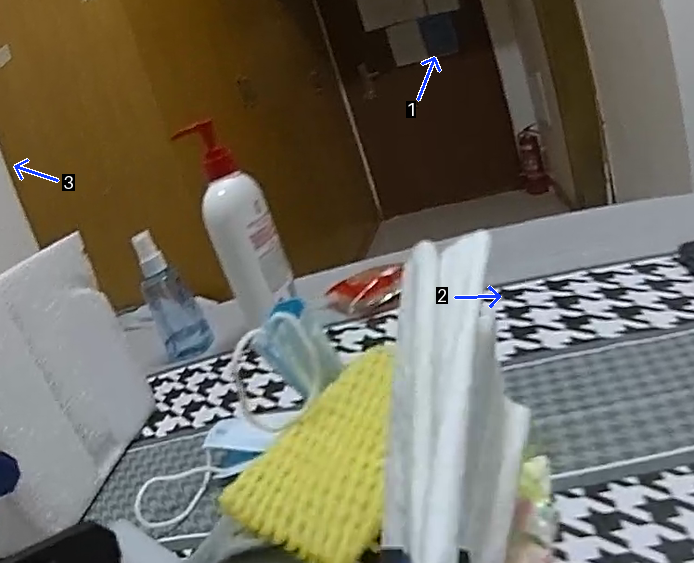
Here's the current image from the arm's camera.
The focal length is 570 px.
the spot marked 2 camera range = 0.43 m
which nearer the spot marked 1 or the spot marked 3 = The spot marked 3
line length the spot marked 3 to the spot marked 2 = 1.71 m
